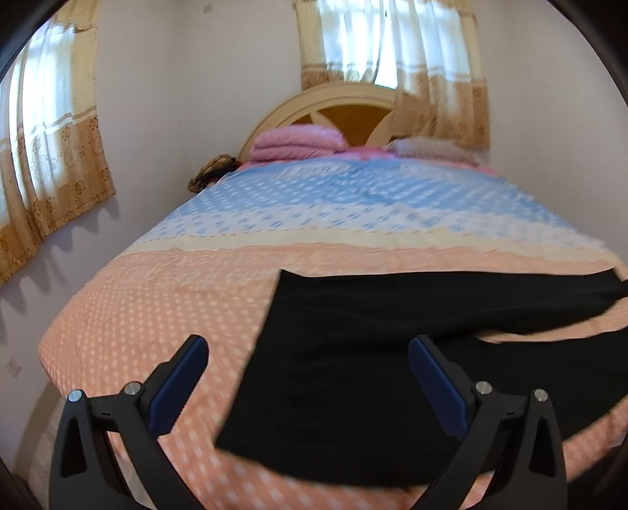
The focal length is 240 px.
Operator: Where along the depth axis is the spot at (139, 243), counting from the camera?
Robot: 58.8 centimeters
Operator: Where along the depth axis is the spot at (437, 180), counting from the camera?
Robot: 83.1 centimeters
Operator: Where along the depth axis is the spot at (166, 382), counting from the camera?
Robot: 7.1 centimeters
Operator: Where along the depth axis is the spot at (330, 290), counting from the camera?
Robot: 33.2 centimeters
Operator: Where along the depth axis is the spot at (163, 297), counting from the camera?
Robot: 36.6 centimeters
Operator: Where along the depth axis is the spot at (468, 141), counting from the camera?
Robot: 137.3 centimeters
